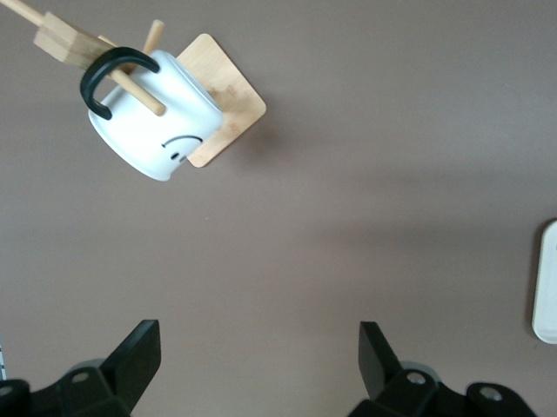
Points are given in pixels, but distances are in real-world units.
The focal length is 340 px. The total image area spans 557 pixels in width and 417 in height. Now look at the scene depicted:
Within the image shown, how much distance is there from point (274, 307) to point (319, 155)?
28.7cm

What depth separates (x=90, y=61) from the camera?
26.2cm

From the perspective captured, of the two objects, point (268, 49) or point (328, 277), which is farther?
point (328, 277)

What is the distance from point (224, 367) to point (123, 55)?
582mm

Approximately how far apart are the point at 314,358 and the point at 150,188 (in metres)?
0.435

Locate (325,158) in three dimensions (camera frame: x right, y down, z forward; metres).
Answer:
(0.075, -0.090, 0.566)

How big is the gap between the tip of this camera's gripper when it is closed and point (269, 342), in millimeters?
506

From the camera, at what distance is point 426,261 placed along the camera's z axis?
1.909ft

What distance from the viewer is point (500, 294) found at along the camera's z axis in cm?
58.1

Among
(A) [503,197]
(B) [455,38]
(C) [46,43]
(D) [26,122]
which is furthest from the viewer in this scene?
(D) [26,122]

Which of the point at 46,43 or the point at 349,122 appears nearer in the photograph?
the point at 46,43

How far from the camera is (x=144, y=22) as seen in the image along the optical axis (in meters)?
0.551

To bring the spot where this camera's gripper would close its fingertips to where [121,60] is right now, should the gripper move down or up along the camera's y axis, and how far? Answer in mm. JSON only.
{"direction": "up", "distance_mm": 179}

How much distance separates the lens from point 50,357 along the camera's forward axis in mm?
684

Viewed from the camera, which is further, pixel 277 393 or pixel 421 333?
pixel 277 393

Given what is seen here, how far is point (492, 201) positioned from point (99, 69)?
58.0cm

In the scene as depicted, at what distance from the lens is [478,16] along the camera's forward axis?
507mm

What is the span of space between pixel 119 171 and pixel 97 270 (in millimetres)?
199

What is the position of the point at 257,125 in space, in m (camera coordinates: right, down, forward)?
(-0.040, -0.145, 0.565)

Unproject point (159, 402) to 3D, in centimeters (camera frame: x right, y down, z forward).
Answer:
(-24.8, 38.9, 68.1)

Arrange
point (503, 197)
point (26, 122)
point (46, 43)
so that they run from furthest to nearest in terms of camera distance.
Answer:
1. point (26, 122)
2. point (503, 197)
3. point (46, 43)

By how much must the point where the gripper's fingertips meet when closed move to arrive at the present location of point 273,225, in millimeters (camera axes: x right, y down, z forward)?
(-3, -39, 430)

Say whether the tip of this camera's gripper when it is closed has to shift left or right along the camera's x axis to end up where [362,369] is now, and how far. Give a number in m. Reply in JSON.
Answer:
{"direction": "right", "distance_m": 0.045}

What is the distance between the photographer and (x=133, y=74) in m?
0.276

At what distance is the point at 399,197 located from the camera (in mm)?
567

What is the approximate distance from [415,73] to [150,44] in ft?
1.303

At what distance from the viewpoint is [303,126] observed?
0.559 metres
